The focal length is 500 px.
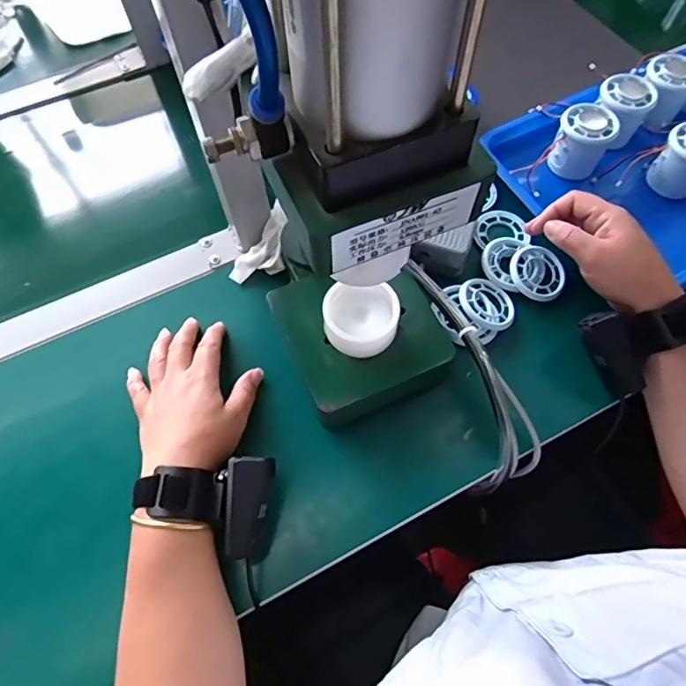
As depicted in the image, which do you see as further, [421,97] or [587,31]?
[587,31]

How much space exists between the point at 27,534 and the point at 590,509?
1.816 ft

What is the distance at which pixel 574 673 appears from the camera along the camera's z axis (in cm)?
26.2

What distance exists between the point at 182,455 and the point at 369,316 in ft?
0.59

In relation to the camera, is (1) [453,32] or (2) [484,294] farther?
(2) [484,294]

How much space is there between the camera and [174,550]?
330mm

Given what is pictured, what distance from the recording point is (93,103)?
2.445 ft

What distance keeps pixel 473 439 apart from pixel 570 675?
21.0 centimetres

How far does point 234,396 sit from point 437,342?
0.574ft

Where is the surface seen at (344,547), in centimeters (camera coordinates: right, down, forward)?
(0.1, 16.8, 40.9)

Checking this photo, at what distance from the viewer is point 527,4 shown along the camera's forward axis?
72.9 cm

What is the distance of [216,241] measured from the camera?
517mm

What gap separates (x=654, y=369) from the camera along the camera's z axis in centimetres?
42.3

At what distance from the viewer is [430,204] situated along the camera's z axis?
0.23 meters

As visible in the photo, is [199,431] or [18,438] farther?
[18,438]

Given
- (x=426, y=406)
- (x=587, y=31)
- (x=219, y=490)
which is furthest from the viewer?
(x=587, y=31)

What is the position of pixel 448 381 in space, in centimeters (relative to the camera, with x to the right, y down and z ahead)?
(9.6, 3.5, 45.5)

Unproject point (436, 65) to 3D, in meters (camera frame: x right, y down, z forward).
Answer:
(0.036, -0.108, 0.194)

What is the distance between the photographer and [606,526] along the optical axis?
0.55 metres

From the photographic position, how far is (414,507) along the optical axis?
0.43m

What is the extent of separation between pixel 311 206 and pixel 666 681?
265 millimetres

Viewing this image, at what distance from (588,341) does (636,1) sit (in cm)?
73.1

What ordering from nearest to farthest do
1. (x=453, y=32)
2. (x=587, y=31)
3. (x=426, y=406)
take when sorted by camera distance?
(x=453, y=32) < (x=426, y=406) < (x=587, y=31)
